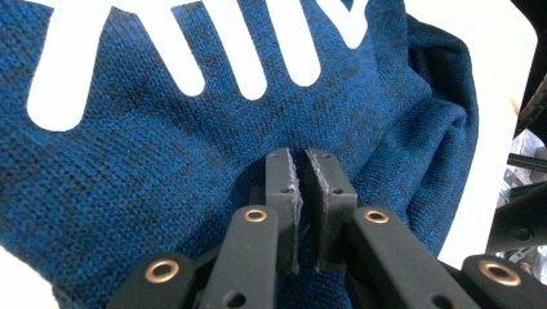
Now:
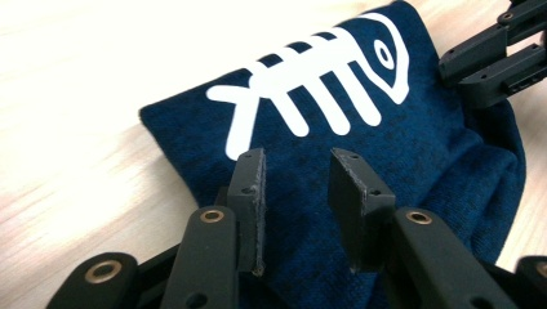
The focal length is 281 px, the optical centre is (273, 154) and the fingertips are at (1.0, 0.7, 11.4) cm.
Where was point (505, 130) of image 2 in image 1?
[458, 82]
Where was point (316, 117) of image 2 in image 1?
[218, 67]
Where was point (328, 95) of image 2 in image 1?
[242, 29]
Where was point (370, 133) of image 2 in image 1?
[295, 98]
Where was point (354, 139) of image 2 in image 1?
[268, 107]
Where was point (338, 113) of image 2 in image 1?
[255, 65]
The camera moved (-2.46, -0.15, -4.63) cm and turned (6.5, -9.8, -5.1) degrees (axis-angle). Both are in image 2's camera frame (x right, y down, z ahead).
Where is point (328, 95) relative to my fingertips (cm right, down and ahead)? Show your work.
Match in image 1: (242, 29)
Lens distortion: small
Without the rotation = (242, 29) rotated by (-6.5, 9.8, 5.1) degrees = (300, 66)
Disparity in y = 66 - 95 = -29 px
Pixels from centre = 66 - 154 = -88 px
Depth = (focal length × move down - pixels from centre × move ahead) / disparity = (281 × (-0.15) - (-88) × (-4.63)) / (-29) = (-42.15 - 407.44) / (-29) = -449.59 / (-29) = 15.5 cm
Right of the camera = (x - centre x) × depth / focal length = (328 - 273) × 15.5 / 281 = 3.0 cm
Down from the camera = (y - centre y) × depth / focal length = (95 - 154) × 15.5 / 281 = -3.3 cm
From the fingertips = (right, down, depth) - fingertips = (3.0, -3.3, 15.5) - (1.0, 0.7, 11.4) = (2.0, -4.0, 4.1) cm
Between the fingers? no
